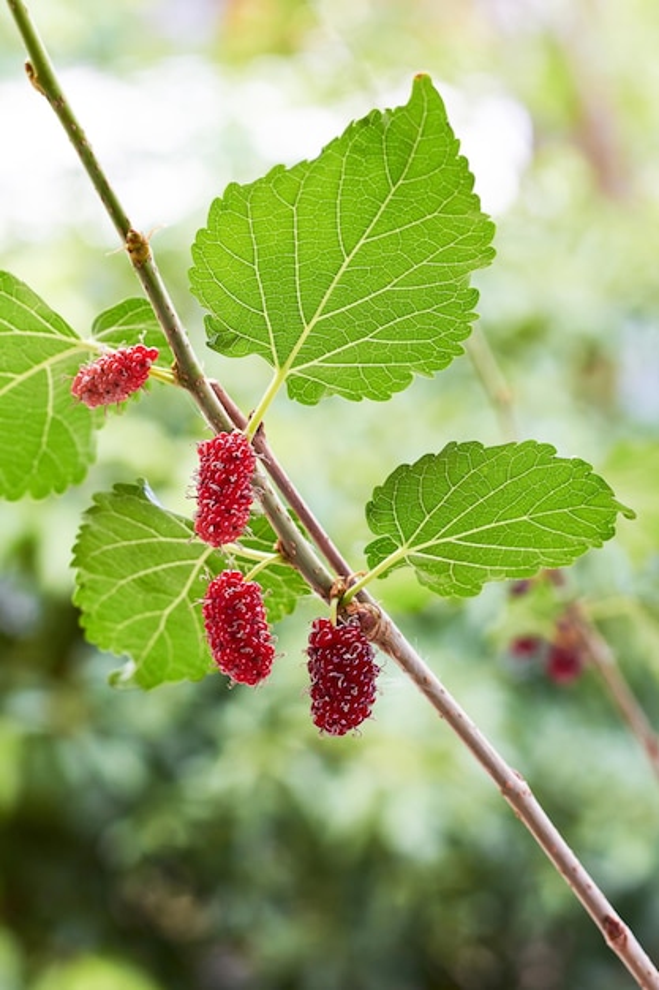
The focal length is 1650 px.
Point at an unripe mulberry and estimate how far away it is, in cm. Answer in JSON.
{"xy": [237, 628], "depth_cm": 35.3}
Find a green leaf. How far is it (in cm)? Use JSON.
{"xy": [350, 256], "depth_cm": 35.8}
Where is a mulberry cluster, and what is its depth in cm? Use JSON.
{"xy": [223, 487], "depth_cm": 34.8}
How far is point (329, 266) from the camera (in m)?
0.360
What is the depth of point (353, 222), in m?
0.353
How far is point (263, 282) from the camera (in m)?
0.365
